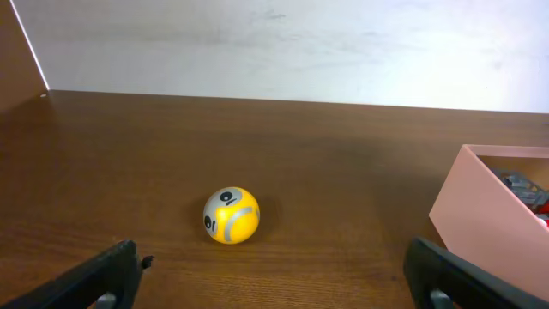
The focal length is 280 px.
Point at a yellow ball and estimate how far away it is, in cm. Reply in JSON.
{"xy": [232, 209], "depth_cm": 26.9}
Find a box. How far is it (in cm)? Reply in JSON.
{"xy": [492, 232], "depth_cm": 23.7}
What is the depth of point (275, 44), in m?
0.561
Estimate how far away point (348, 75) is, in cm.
58.7
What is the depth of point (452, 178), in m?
0.296
